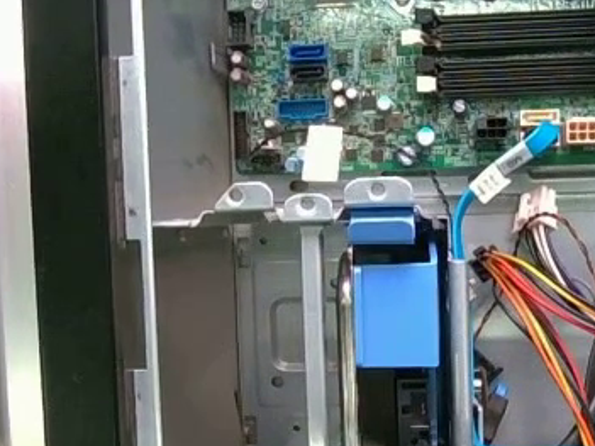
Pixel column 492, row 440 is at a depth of 11.7 inches.
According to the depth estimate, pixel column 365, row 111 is 12.1 inches from the camera.
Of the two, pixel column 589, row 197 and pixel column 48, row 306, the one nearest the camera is pixel column 48, row 306.
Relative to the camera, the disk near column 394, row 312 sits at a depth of 6.6 inches.
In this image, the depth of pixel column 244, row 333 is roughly 13.2 inches.
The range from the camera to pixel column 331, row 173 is 10.0 inches.
